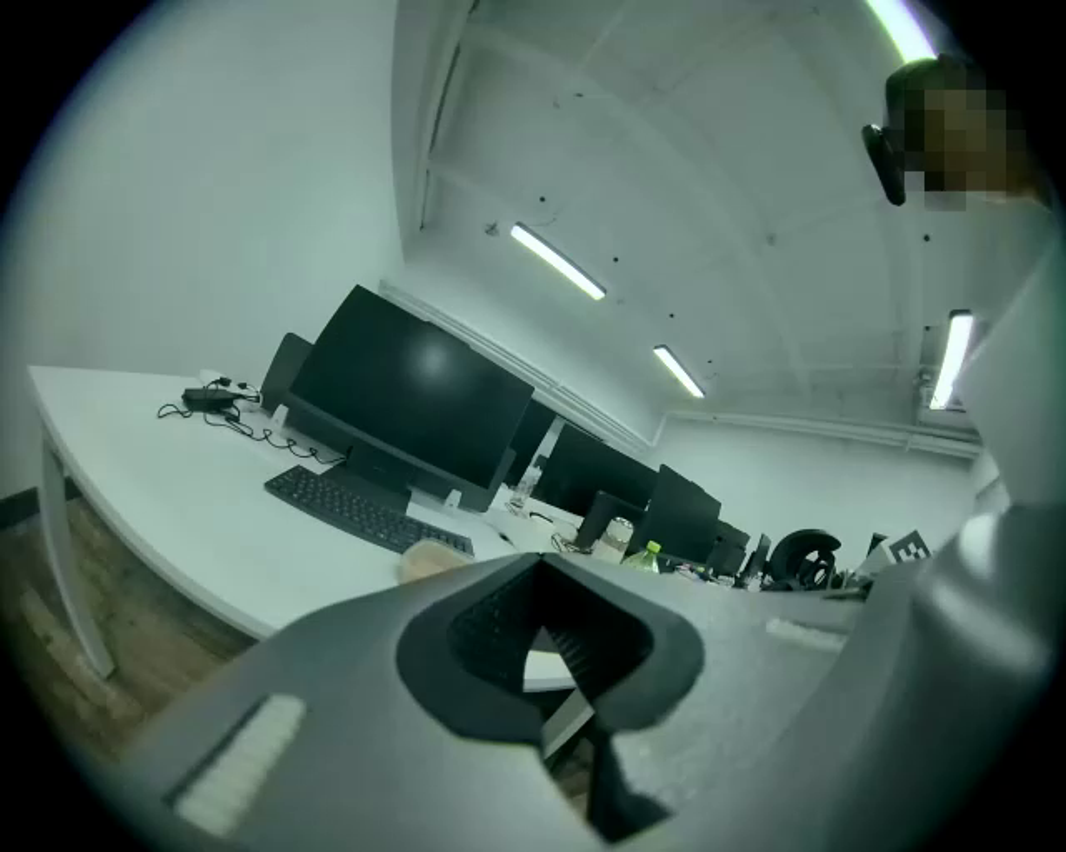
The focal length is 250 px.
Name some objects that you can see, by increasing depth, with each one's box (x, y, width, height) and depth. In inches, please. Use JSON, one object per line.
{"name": "black keyboard", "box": [265, 466, 210, 90], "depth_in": 14.5}
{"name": "beige rounded object", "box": [400, 539, 71, 43], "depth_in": 14.8}
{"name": "clear plastic bottle", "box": [623, 541, 38, 31], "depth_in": 21.1}
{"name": "black computer monitor", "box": [286, 288, 247, 218], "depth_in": 21.4}
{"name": "black computer monitor", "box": [626, 466, 95, 98], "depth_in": 33.7}
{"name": "black computer monitor", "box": [503, 399, 53, 89], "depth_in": 39.8}
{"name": "black computer monitor", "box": [531, 424, 125, 92], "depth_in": 44.3}
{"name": "clear plastic bottle", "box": [510, 463, 31, 46], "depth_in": 45.2}
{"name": "fluorescent ceiling light", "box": [511, 223, 95, 78], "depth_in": 78.6}

